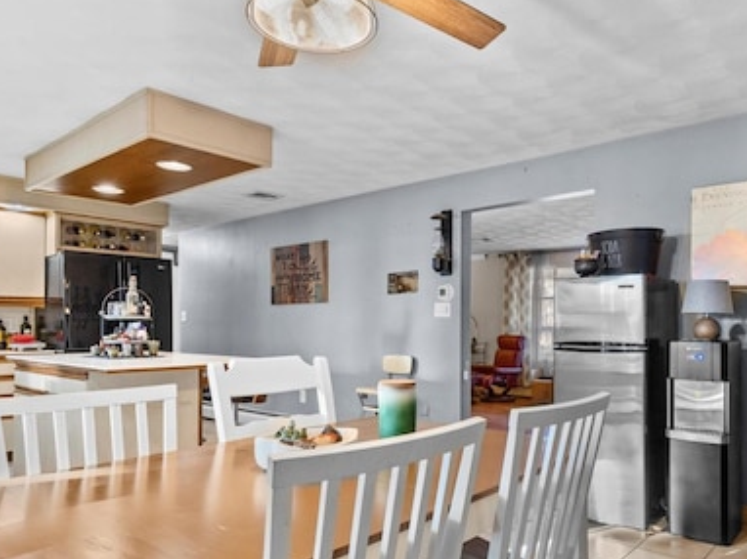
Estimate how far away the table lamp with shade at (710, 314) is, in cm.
320.7
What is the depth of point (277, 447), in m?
1.533
